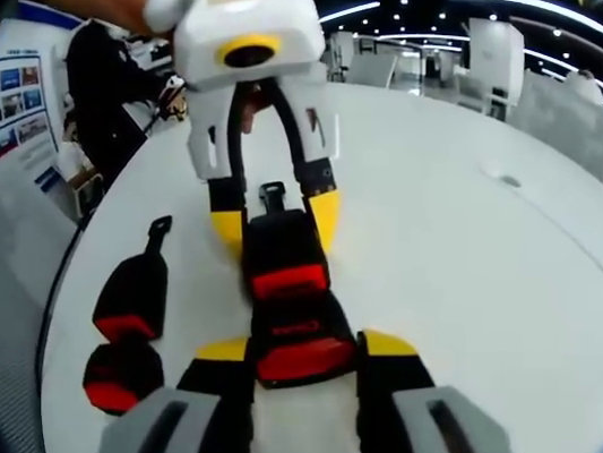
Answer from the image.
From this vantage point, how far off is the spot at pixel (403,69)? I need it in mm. 4461mm
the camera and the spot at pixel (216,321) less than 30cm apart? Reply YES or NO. YES
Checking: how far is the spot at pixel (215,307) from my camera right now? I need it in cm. 15.0cm
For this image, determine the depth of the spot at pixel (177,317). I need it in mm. 143mm
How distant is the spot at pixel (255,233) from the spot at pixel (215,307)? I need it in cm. 5.9cm
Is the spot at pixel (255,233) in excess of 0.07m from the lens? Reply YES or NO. YES
